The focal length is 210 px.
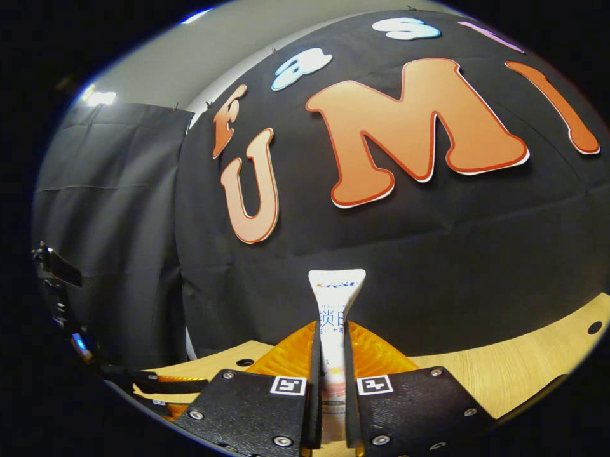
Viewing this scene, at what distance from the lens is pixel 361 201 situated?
12.72 inches

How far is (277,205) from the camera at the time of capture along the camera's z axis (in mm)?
446

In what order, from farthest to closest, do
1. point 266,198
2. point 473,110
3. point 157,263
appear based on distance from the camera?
point 157,263 > point 266,198 > point 473,110

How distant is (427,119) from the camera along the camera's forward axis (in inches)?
8.99

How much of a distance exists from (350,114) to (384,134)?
0.277ft

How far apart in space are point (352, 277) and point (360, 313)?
241mm

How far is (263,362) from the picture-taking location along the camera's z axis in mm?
80

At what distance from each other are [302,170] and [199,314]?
72.7cm

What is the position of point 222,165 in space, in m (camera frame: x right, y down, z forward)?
(-0.283, -0.238, 0.620)

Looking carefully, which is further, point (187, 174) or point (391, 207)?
point (187, 174)

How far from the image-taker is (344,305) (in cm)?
13.6

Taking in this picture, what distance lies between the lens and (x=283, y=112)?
0.42m

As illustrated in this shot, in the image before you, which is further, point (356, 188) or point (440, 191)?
point (356, 188)

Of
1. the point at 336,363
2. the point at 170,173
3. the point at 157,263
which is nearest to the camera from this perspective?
the point at 336,363

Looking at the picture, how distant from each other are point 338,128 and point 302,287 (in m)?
0.38

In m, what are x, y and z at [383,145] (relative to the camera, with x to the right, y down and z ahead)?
(0.122, -0.154, 0.284)

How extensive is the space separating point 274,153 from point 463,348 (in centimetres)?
62.9

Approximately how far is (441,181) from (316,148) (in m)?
0.24

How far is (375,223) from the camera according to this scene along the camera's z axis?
1.030 feet

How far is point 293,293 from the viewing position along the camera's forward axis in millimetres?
450

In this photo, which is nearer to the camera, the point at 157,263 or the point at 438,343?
the point at 438,343

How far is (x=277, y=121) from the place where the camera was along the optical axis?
43.6 centimetres

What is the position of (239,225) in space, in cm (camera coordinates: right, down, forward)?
(-18.6, -1.0, 56.0)
